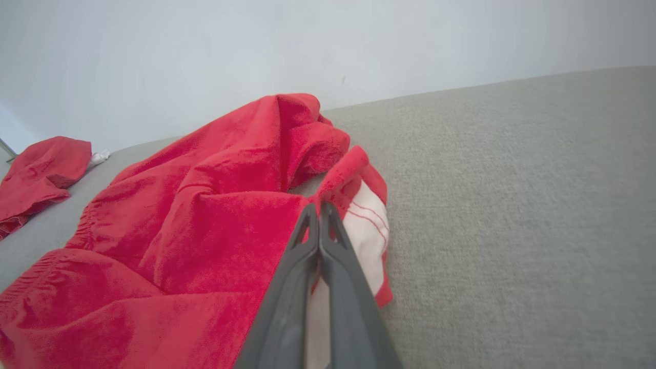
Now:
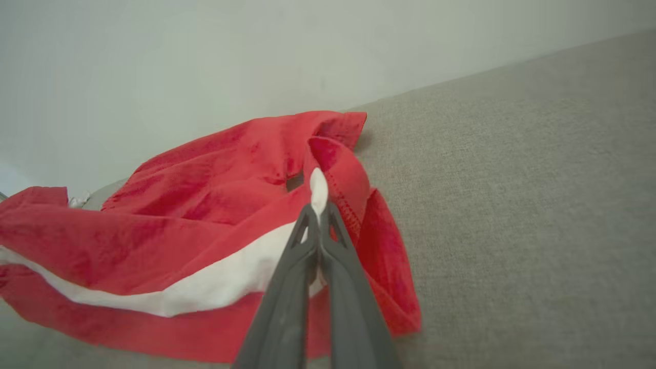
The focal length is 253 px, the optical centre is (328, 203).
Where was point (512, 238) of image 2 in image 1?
[497, 187]
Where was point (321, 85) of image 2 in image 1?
[341, 81]
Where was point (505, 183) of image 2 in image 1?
[495, 155]
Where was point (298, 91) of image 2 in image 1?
[320, 83]
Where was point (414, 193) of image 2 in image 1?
[427, 159]
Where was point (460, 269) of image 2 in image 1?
[459, 203]
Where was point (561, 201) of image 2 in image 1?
[533, 167]
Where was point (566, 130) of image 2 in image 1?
[543, 126]
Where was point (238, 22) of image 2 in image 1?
[276, 13]
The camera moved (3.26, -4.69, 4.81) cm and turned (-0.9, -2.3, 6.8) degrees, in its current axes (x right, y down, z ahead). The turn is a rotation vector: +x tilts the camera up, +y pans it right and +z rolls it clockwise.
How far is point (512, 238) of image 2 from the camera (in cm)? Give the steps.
Match in image 1: (497, 187)
Lens distortion: small
Corrected for the turn = (497, 187) rotated by (0.9, 2.3, -6.8) degrees = (509, 161)
Shift in y = 161 − 238 = -77 px
Pixels from centre = 161 − 203 = -42 px
Depth = (focal length × move down − pixels from centre × move ahead) ÷ shift = (253 × (-4.69) − (-42) × 4.81) ÷ (-77) = (-1186.57 − (-202.02)) ÷ (-77) = -984.55 ÷ (-77) = 12.8 cm
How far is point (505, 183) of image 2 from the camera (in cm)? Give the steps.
Match in image 1: (495, 155)
Lens distortion: small
Corrected for the turn = (495, 155) rotated by (0.9, 2.3, -6.8) degrees = (503, 129)
Shift in y = 129 − 183 = -54 px
Pixels from centre = 129 − 203 = -74 px
Depth = (focal length × move down − pixels from centre × move ahead) ÷ shift = (253 × (-4.69) − (-74) × 4.81) ÷ (-54) = (-1186.57 − (-355.94)) ÷ (-54) = -830.63 ÷ (-54) = 15.4 cm
